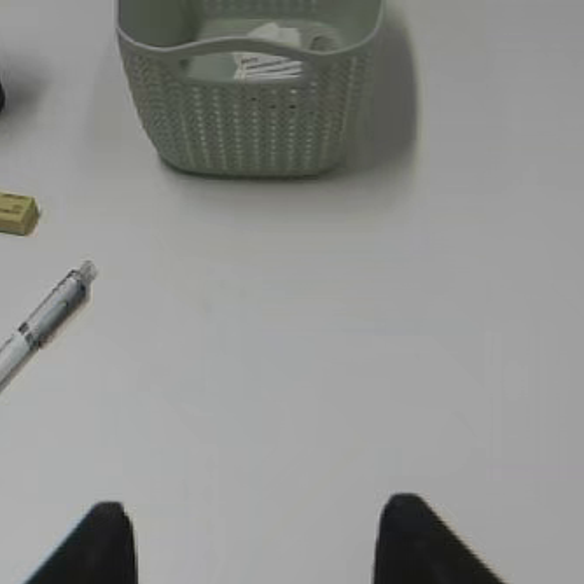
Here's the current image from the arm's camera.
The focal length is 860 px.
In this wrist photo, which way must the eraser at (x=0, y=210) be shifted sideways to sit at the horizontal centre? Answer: right
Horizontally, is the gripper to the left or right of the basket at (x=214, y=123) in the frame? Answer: right
